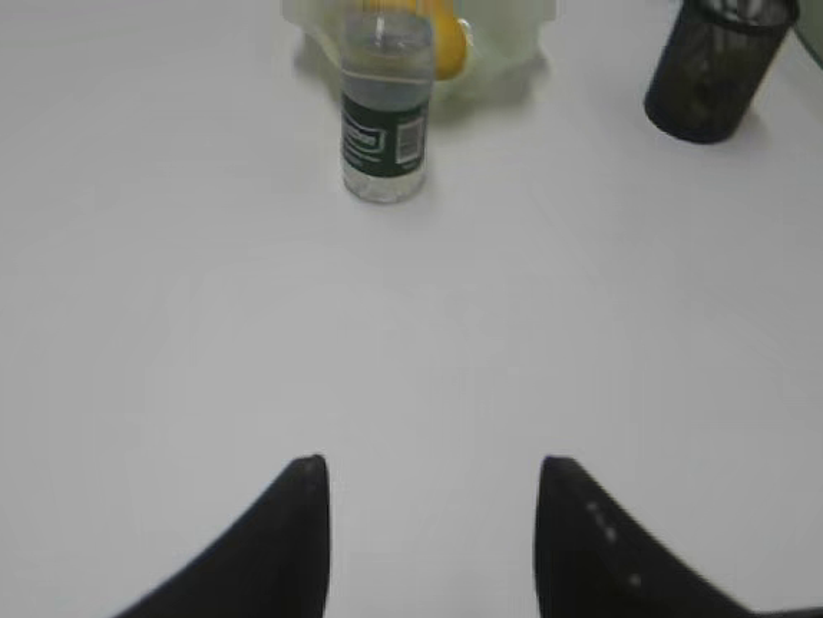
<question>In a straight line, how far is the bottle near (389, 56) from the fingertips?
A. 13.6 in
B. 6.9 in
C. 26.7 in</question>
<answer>A.</answer>
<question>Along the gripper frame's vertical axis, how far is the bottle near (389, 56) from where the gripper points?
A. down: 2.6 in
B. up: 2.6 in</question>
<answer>B.</answer>
